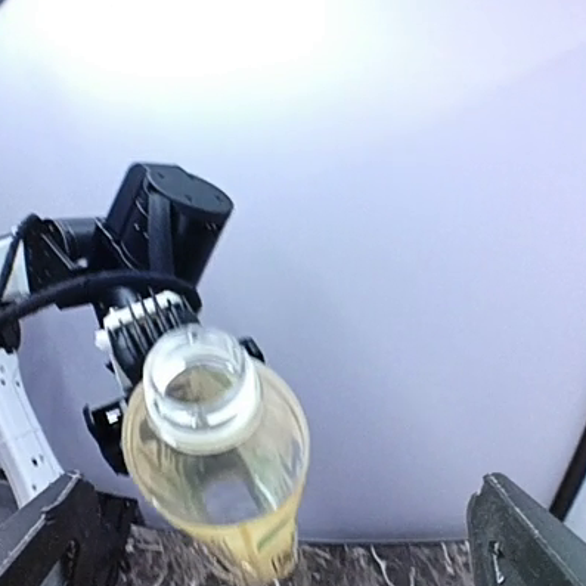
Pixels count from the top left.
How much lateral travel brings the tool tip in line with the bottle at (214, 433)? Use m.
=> 0.017 m left
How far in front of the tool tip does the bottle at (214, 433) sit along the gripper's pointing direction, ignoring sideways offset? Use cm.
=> 2.4 cm
